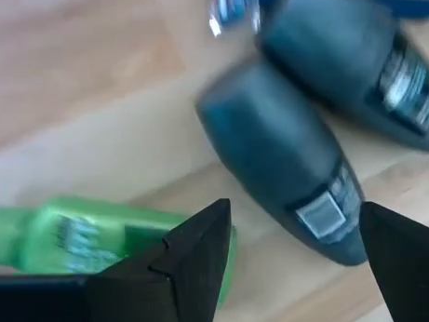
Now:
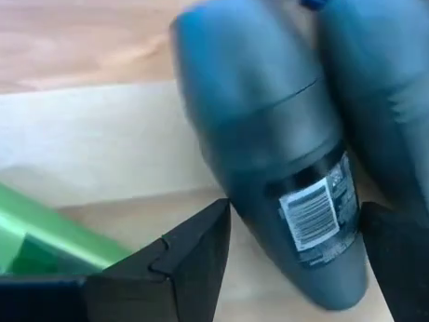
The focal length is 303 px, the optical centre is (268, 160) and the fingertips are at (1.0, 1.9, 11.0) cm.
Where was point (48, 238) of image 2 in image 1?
[141, 223]
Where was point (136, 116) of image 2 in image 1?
[156, 115]
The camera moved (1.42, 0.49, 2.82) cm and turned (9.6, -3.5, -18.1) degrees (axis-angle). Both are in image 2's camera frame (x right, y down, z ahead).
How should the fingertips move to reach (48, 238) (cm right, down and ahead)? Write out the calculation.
Match in image 1: (141, 223)
Lens distortion: small
With the camera's turn undone = (141, 223) rotated by (-9.6, 3.5, 18.1) degrees = (136, 234)
Disparity in x = 136 - 48 = 88 px
Pixels from centre = 136 - 268 = -132 px
Depth = (focal length * move right - pixels from centre * move ahead) / disparity = (303 * 1.42 - (-132) * 2.82) / 88 = (430.26 - (-372.24)) / 88 = 802.5 / 88 = 9.1 cm
Right of the camera = (x - centre x) * depth / focal length = (48 - 268) * 9.1 / 303 = -6.6 cm
Down from the camera = (y - centre y) * depth / focal length = (238 - 160) * 9.1 / 303 = 2.3 cm
From the fingertips = (right, down, depth) - fingertips = (-6.6, 2.3, 9.1) - (1.0, 1.9, 11.0) = (-7.6, 0.4, -1.9) cm
Would the fingertips close on that exact spot? no
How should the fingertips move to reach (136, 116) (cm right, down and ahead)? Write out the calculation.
Match in image 1: (156, 115)
Lens distortion: small
With the camera's turn undone = (156, 115) rotated by (-9.6, 3.5, 18.1) degrees = (189, 137)
Disparity in x = 189 - 136 = 53 px
Pixels from centre = 189 - 268 = -79 px
Depth = (focal length * move right - pixels from centre * move ahead) / disparity = (303 * 1.42 - (-79) * 2.82) / 53 = (430.26 - (-222.78)) / 53 = 653.04 / 53 = 12.3 cm
Right of the camera = (x - centre x) * depth / focal length = (136 - 268) * 12.3 / 303 = -5.4 cm
Down from the camera = (y - centre y) * depth / focal length = (116 - 160) * 12.3 / 303 = -1.8 cm
From the fingertips = (right, down, depth) - fingertips = (-5.4, -1.8, 12.3) - (1.0, 1.9, 11.0) = (-6.4, -3.7, 1.3) cm
Would the fingertips close on that exact spot? no
